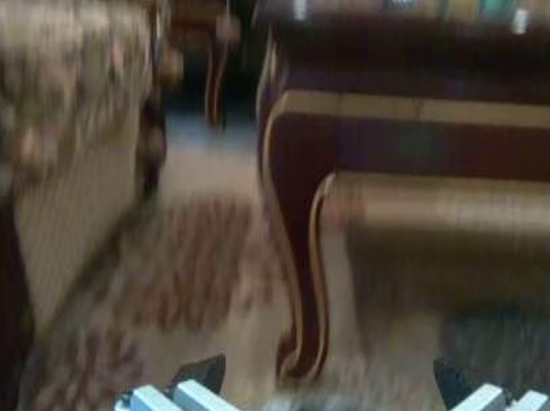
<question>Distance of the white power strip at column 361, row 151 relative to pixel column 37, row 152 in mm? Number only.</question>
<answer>Not in the image.</answer>
